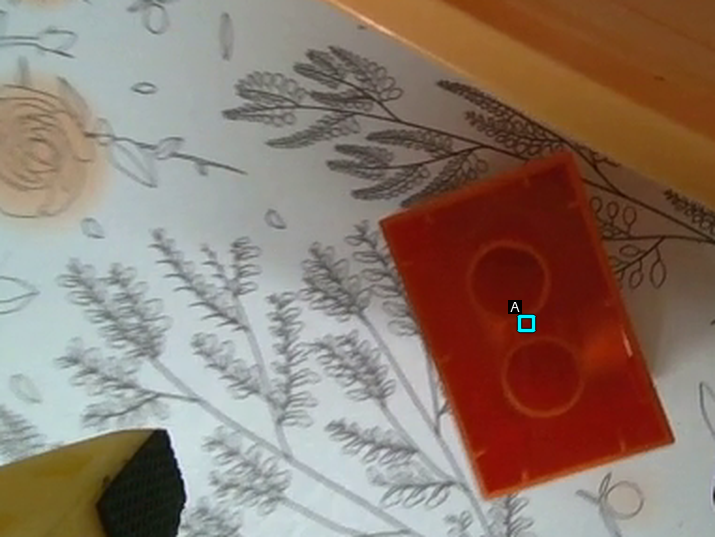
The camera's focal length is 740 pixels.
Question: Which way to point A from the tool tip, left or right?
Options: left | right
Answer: right

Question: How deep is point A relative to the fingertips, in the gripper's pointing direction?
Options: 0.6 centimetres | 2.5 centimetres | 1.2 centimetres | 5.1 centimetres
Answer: 2.5 centimetres

